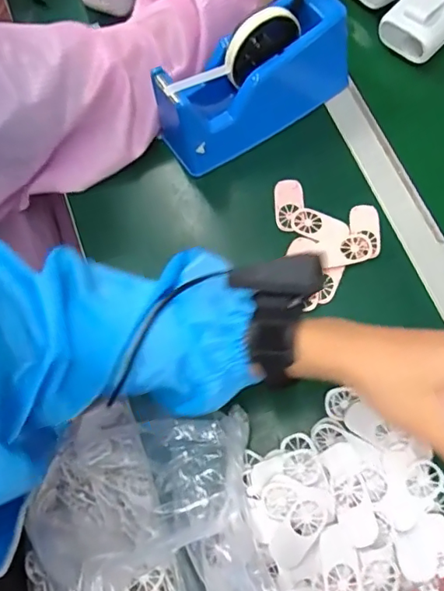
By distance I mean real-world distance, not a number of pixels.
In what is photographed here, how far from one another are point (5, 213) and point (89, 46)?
21.7cm

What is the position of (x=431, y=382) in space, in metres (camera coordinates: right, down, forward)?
(0.132, 0.055, 0.306)

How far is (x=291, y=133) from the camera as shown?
0.552 meters

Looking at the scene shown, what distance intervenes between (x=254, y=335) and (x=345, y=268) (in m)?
0.177

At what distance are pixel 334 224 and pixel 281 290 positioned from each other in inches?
6.68

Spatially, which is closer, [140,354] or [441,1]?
[140,354]

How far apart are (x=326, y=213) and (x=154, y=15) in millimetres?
278

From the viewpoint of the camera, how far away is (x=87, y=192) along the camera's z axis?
0.554 metres

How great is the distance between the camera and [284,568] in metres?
0.388

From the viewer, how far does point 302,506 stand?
0.390 m

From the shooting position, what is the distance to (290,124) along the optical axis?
55.2 cm

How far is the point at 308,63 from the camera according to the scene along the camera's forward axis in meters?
0.501

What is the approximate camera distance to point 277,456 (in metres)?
0.415

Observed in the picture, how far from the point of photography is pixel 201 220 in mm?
533

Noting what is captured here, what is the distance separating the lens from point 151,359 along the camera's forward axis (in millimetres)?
366

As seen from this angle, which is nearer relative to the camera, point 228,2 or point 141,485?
point 141,485

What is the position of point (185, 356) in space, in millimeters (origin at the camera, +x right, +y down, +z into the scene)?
(-25, 43, 358)

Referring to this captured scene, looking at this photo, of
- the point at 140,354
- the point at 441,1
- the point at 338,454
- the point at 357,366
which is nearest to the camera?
the point at 357,366

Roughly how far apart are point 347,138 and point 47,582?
49.9 cm

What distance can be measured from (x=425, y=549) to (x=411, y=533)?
1.6 cm

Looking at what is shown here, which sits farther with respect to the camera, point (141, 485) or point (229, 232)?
point (229, 232)

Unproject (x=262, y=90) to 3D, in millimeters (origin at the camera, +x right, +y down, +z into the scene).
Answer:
(41, -199, 496)

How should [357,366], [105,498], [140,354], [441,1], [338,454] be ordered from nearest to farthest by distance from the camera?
[357,366] < [140,354] < [338,454] < [105,498] < [441,1]
